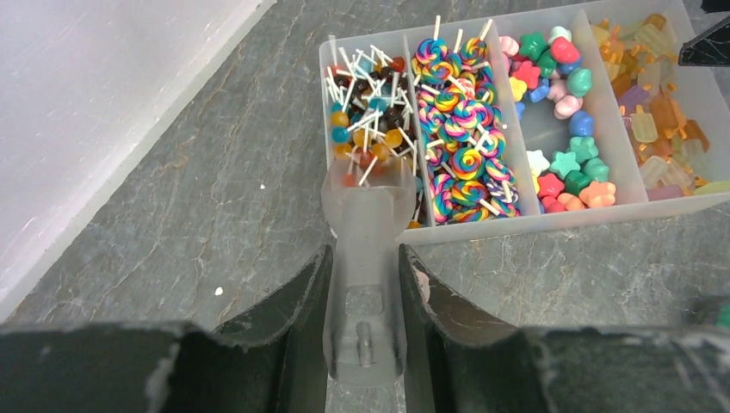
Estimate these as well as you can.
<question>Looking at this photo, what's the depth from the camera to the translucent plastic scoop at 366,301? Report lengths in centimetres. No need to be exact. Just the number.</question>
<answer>12</answer>
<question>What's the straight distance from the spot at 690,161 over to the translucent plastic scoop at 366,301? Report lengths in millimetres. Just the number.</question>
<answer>301</answer>
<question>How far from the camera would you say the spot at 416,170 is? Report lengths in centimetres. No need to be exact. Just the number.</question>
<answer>28</answer>
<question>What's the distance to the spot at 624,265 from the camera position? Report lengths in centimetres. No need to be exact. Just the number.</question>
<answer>29</answer>
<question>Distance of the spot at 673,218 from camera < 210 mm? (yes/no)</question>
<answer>no</answer>
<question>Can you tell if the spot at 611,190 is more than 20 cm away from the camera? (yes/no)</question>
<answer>yes</answer>
